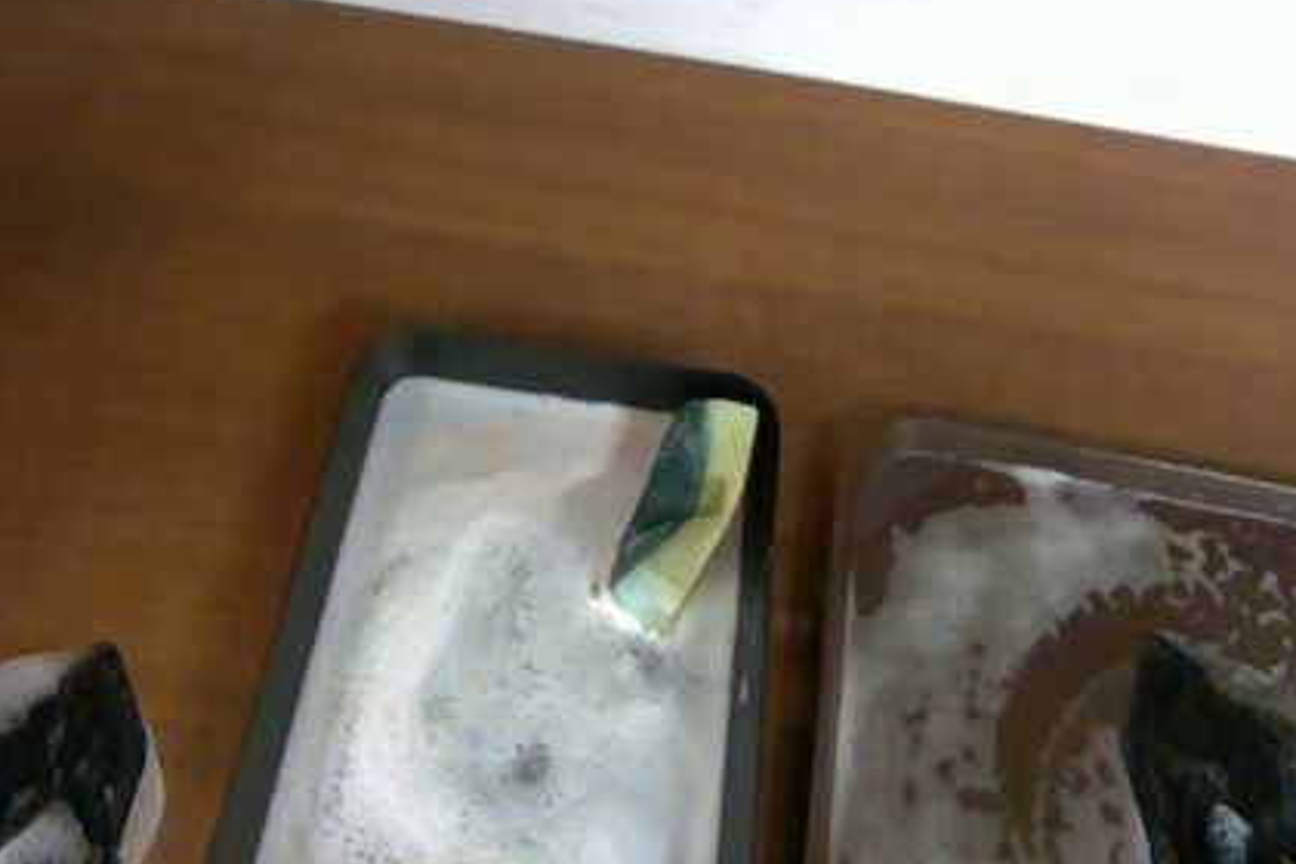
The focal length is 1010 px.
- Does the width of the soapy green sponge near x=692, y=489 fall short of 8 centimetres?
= Yes.
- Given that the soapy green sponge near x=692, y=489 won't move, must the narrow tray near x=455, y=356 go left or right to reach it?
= right
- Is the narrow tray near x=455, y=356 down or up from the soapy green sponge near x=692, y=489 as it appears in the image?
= up
